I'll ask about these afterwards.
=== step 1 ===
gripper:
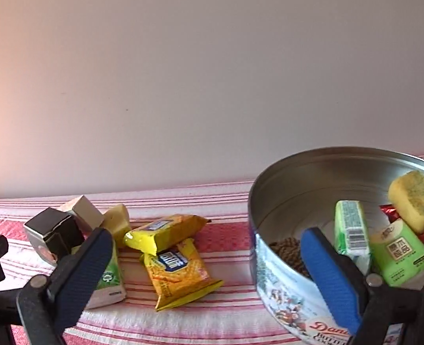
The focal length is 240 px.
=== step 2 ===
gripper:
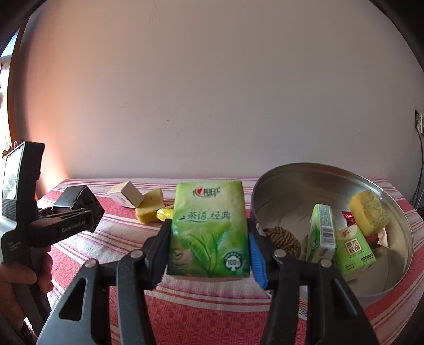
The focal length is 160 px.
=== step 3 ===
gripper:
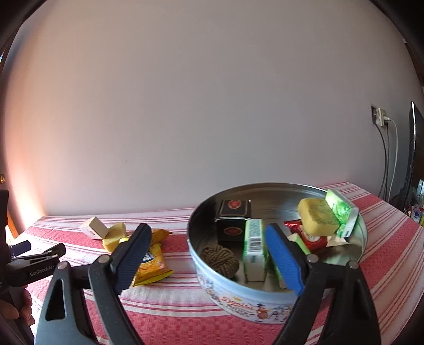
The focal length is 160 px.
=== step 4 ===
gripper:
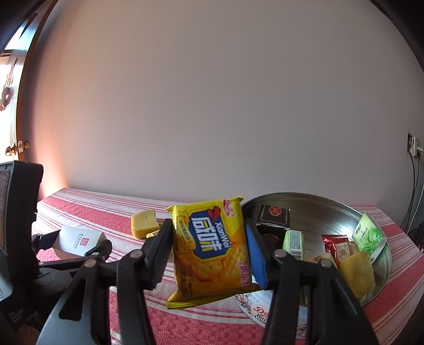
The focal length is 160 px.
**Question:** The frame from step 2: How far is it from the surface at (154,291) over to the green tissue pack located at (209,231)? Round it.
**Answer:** 5 inches

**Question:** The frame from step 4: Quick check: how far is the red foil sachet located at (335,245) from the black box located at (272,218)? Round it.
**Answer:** 5 inches

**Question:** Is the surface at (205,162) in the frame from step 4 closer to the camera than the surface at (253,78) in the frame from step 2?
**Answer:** Nope

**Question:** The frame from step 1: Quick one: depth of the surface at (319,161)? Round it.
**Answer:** 11 inches

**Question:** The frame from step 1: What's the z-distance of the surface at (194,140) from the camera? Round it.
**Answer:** 15 inches

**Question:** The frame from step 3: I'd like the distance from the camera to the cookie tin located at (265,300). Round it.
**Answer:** 4 inches

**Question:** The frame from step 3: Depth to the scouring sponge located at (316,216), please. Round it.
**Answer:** 7 inches

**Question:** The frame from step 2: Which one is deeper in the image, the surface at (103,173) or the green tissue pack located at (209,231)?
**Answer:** The surface at (103,173)

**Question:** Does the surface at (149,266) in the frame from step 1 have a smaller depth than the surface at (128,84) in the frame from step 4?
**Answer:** Yep

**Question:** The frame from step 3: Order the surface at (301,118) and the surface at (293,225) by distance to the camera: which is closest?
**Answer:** The surface at (293,225)

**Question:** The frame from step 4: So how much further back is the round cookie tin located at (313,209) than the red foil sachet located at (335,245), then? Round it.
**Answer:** 4 inches

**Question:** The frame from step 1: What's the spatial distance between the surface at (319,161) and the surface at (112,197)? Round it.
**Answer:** 13 inches

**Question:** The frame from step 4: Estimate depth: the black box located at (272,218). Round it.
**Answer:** 9 inches

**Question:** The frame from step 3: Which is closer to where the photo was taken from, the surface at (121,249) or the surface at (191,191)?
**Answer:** The surface at (121,249)

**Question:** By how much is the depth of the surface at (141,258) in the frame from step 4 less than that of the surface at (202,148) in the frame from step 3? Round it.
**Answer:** 12 inches

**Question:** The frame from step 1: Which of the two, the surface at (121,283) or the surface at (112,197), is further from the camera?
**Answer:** The surface at (112,197)

